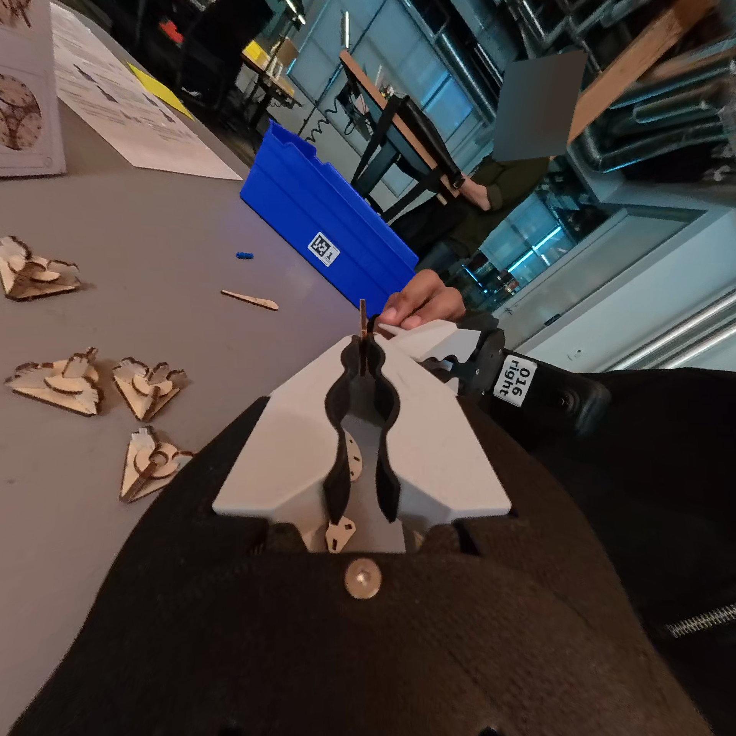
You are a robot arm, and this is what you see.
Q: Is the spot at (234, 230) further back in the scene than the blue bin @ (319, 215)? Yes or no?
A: No.
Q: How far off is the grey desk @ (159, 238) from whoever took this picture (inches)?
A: 9.9
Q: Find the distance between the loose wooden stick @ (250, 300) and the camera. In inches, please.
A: 11.2
